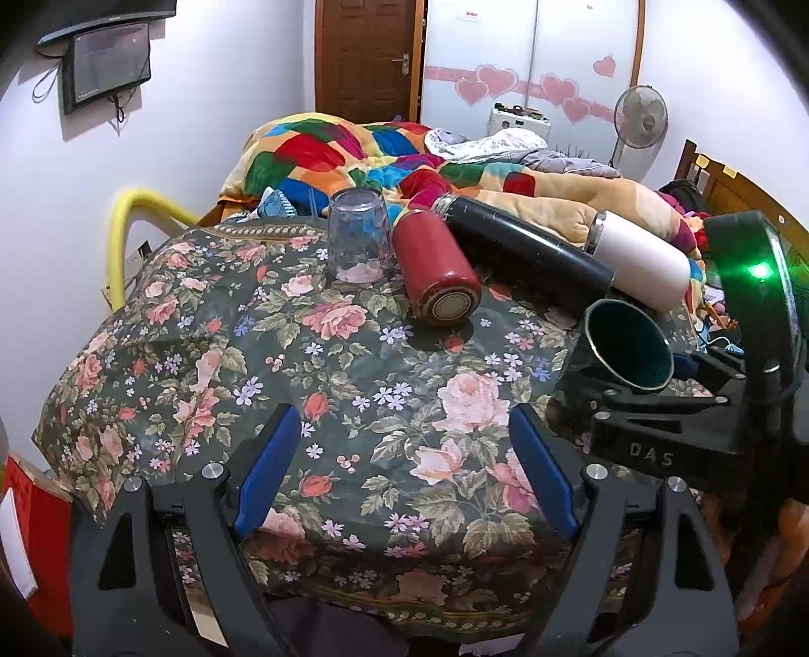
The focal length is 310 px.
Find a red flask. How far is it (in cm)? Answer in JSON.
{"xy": [437, 268], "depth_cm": 24.5}
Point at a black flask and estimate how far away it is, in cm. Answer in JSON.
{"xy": [526, 247], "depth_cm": 28.1}
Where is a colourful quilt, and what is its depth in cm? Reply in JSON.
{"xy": [354, 151], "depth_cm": 75.7}
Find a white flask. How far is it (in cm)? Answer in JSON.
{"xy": [639, 257], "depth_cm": 26.9}
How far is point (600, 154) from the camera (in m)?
1.677
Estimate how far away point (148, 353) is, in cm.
27.8
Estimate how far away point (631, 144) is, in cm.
121.1
